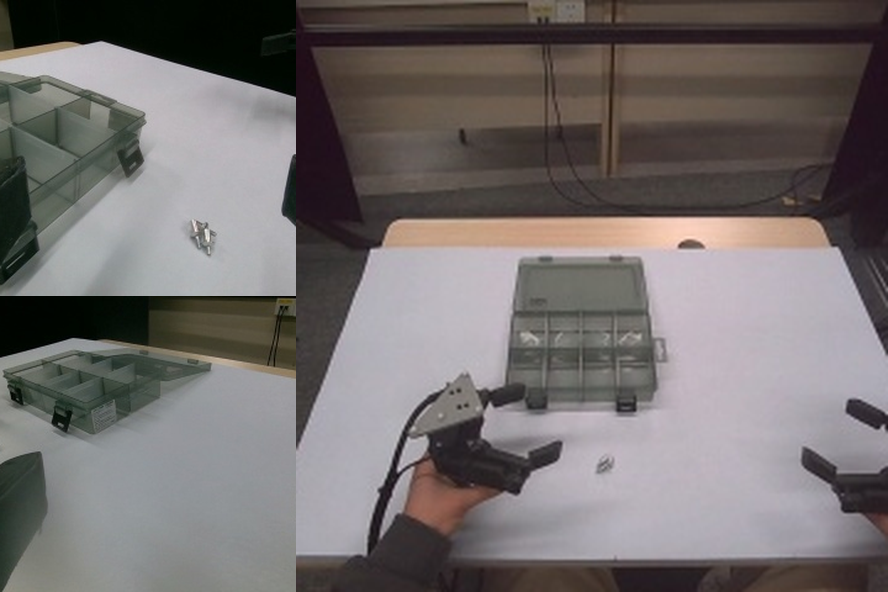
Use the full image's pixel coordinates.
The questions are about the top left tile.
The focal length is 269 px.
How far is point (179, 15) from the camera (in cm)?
85.2
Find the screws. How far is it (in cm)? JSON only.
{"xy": [201, 235], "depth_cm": 19.0}
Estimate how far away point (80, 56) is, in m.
0.515
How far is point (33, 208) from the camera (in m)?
0.150
